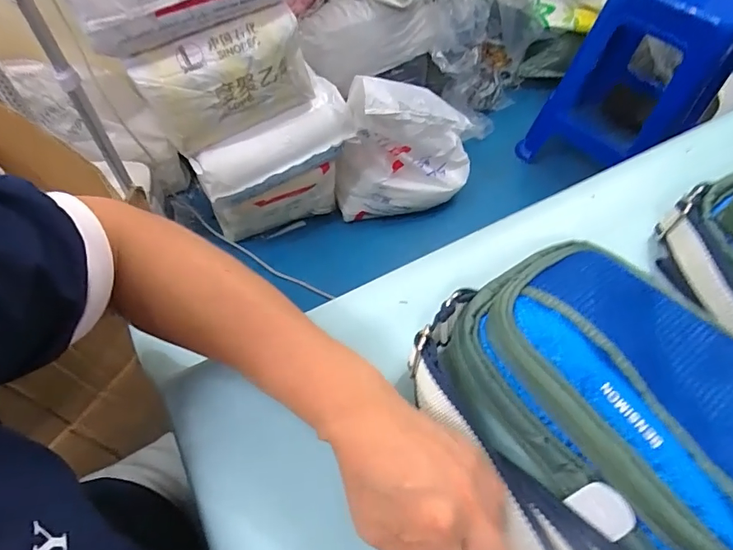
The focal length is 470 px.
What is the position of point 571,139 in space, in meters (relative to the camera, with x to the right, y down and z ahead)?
(0.628, -0.414, 1.427)

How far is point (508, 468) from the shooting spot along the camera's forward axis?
31.1cm

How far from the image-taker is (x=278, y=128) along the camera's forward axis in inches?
40.50

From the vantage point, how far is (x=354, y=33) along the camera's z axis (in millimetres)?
1089

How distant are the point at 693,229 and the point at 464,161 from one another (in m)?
0.965

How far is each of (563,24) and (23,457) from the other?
5.638 feet

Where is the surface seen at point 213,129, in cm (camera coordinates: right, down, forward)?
(-30.4, -28.9, 92.9)

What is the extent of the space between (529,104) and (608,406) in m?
1.474

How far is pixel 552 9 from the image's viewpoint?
1.507 metres

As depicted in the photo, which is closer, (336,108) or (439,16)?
(336,108)

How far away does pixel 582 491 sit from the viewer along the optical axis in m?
0.274

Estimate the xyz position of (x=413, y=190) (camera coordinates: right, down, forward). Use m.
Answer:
(0.127, -0.230, 1.273)

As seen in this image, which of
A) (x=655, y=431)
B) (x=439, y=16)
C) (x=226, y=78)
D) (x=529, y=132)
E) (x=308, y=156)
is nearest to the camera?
(x=655, y=431)

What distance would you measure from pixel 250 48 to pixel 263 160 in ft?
0.767

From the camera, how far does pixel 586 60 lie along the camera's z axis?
1.322m

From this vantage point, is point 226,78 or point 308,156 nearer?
point 226,78

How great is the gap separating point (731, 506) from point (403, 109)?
1002 millimetres

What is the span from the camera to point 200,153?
96.7cm

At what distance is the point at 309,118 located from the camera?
1.055 meters

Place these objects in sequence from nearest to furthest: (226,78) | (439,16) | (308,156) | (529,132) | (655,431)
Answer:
1. (655,431)
2. (226,78)
3. (308,156)
4. (439,16)
5. (529,132)

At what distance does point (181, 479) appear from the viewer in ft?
1.526

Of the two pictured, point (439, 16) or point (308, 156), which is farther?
point (439, 16)

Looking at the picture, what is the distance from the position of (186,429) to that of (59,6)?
39.10 inches
